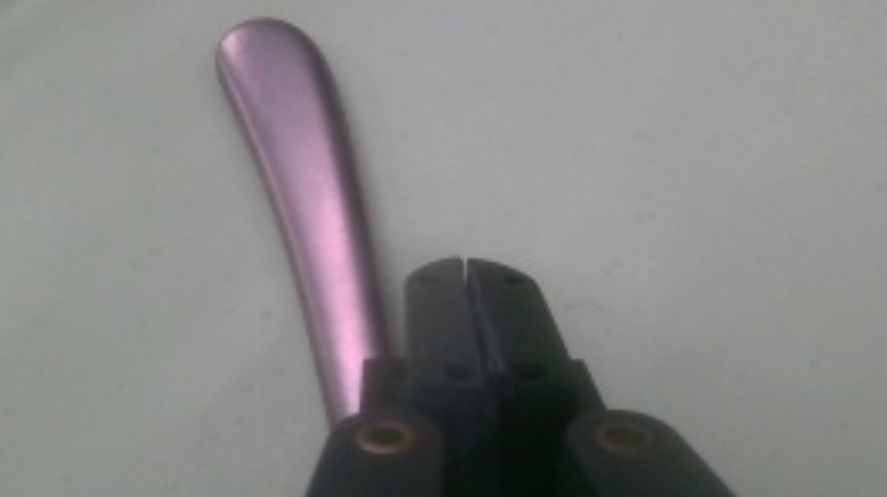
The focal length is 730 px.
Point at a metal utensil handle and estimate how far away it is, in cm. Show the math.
Location: (304, 189)
Endpoints: (281, 225), (361, 199)
Size in the image = √((361 − 281)² + (225 − 199)²) = 84 px
True size ≈ 1.4 cm
Distance = focal length × true size ÷ size in the image = 730 × 1.4 ÷ 84 = 12.2 cm
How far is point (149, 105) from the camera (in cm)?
13.0
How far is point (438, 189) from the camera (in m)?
0.126
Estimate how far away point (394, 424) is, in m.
0.071
